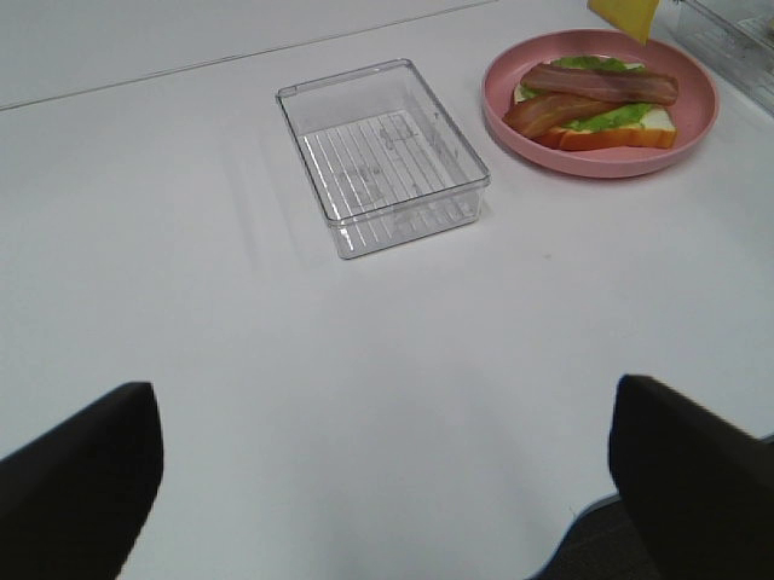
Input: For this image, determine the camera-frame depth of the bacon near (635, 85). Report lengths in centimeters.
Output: 54.2
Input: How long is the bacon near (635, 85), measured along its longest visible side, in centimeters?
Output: 13.9
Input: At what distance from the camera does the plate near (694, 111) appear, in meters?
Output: 0.547
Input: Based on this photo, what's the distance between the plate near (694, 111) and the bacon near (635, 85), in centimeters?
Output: 6.0
